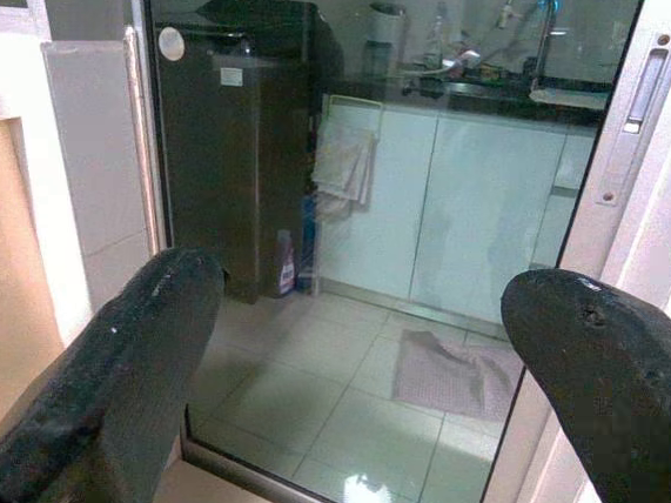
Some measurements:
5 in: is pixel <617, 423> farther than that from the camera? no
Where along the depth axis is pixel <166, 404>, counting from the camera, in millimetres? Looks like 72 mm.
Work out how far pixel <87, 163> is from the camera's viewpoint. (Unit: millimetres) 653 mm.
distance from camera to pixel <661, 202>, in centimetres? It's about 44.0 cm away.
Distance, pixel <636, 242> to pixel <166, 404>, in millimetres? Just about 507 mm.
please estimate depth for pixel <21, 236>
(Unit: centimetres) Roughly 65.0 cm.
